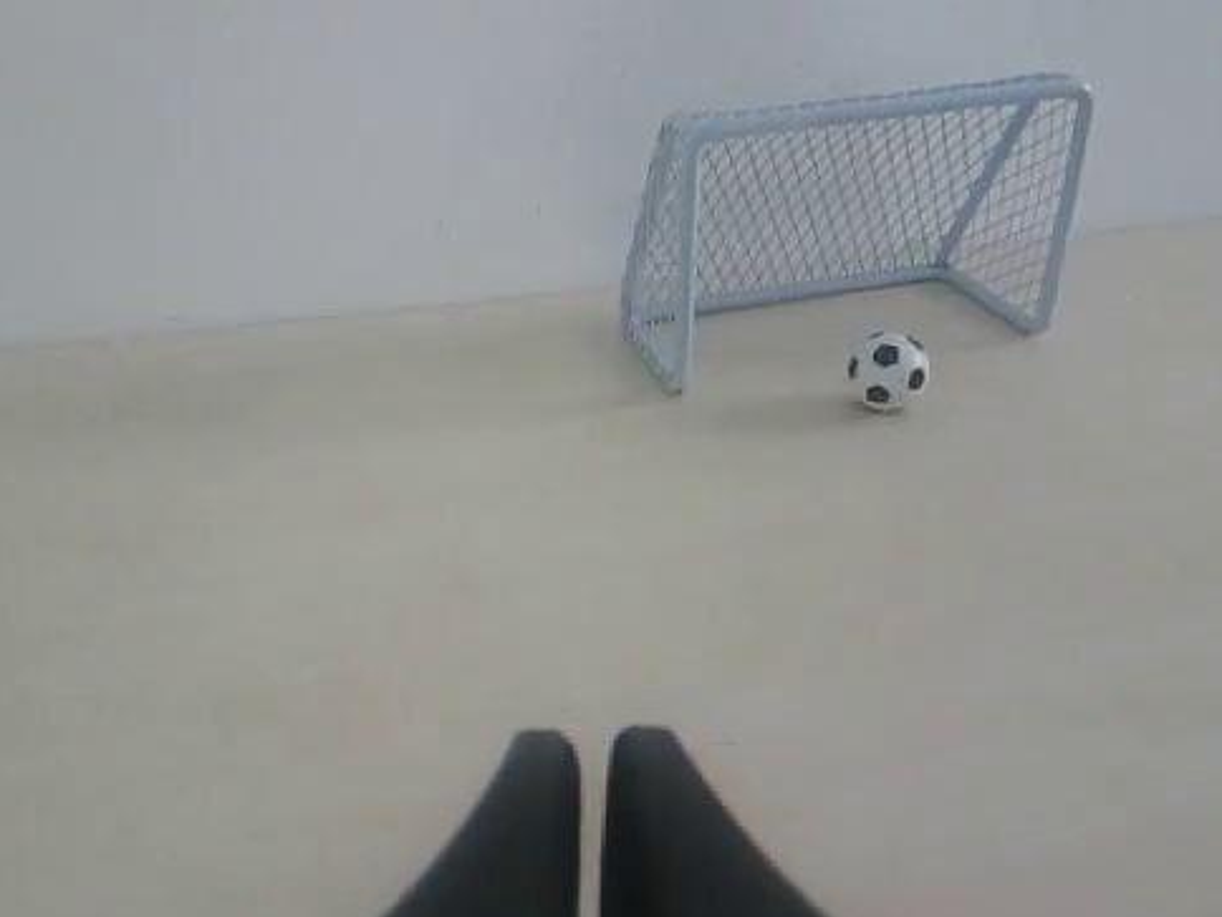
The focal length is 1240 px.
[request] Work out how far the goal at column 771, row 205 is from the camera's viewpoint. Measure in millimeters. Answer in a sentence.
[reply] Relative to the camera, the goal at column 771, row 205 sits at a depth of 651 millimeters.
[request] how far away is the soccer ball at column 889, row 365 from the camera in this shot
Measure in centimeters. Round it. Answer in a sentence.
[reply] In camera coordinates, the soccer ball at column 889, row 365 has a depth of 56 centimeters.
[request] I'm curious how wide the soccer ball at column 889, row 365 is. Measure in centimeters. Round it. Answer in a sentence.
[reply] The span of the soccer ball at column 889, row 365 from edge to edge is 4 centimeters.
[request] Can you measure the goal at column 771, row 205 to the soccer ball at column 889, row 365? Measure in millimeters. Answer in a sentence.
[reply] The segment joining the goal at column 771, row 205 and the soccer ball at column 889, row 365 has a length of 136 millimeters.
